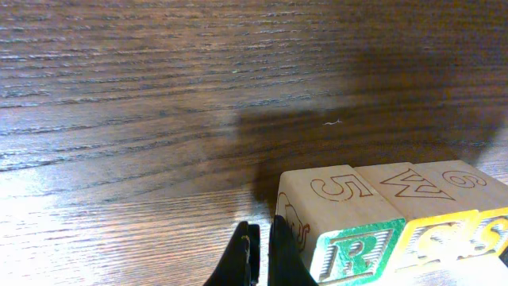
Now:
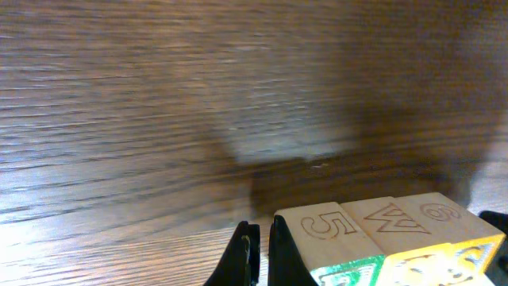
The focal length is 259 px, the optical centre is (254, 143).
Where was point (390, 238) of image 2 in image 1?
[410, 203]
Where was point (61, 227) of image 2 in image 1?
[40, 181]
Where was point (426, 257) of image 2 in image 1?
[450, 224]
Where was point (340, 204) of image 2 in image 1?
[353, 167]
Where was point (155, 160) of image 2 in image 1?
[144, 105]
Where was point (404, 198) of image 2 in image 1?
[423, 164]
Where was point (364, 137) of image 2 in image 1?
[385, 91]
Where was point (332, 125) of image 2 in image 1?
[349, 73]
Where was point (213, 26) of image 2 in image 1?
out of view
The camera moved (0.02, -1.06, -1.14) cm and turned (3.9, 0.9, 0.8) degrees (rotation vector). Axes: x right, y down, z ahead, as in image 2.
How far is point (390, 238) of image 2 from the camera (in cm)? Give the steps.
In image 1: (410, 203)
Lens distortion: small
With the camera's turn undone = (410, 203) rotated by (-3.9, -0.9, -0.8) degrees = (408, 219)
Shift in y = 219 - 238 = -19 px
Pixels from centre = 219 - 143 = 76 px
Depth = (focal length * move down - pixels from centre * move ahead) / shift = (259 * (-1.06) - 76 * (-1.14)) / (-19) = (-274.54 - (-86.64)) / (-19) = -187.9 / (-19) = 9.9 cm
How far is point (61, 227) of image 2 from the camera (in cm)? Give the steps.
In image 1: (40, 181)
Lens distortion: small
With the camera's turn undone = (40, 181) rotated by (-3.9, -0.9, -0.8) degrees = (31, 203)
Shift in x = 31 - 61 = -30 px
Pixels from centre = 31 - 254 = -223 px
Depth = (focal length * move right - pixels from centre * move ahead) / shift = (259 * 0.02 - (-223) * (-1.14)) / (-30) = (5.18 - 254.22) / (-30) = -249.04 / (-30) = 8.3 cm
